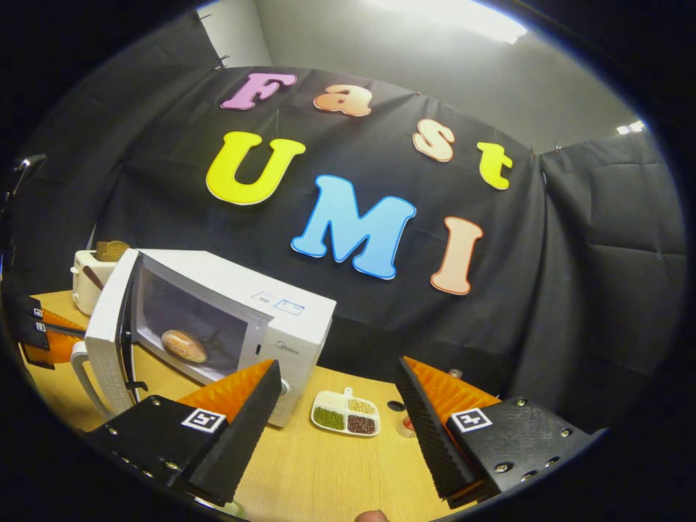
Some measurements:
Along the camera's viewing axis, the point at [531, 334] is 56.9 cm out.
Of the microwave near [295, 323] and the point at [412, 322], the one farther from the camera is the point at [412, 322].
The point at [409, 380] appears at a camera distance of 11.4 cm.
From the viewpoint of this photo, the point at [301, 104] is 72.2 cm away.
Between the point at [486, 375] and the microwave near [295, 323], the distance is 82.3 cm.
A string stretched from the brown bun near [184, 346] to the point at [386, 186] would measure 75.1 cm.
